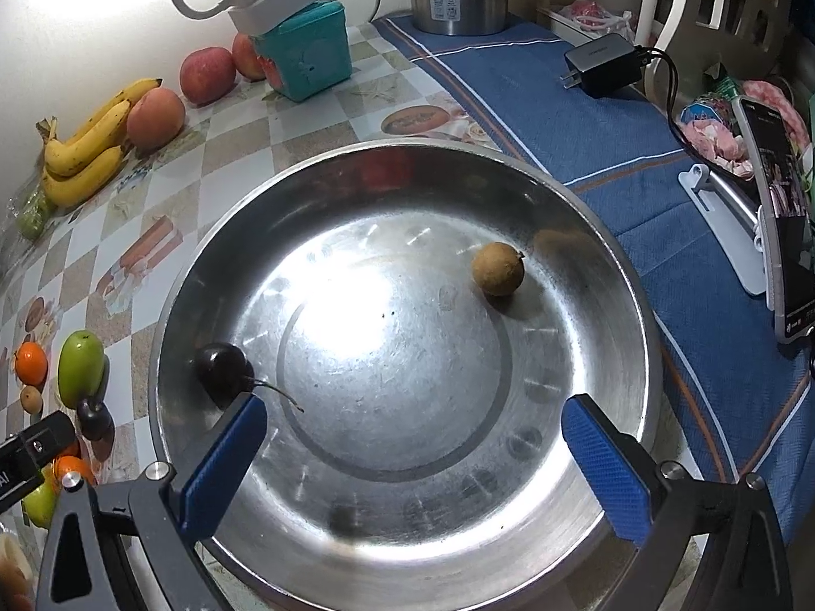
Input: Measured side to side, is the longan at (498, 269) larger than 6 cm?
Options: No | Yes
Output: No
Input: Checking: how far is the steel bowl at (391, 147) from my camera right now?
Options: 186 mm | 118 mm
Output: 186 mm
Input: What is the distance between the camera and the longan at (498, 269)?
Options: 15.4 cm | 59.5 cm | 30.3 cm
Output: 15.4 cm
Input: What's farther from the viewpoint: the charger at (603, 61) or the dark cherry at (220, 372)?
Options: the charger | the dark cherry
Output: the charger
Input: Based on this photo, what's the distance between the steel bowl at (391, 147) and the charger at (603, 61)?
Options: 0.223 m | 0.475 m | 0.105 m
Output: 0.223 m
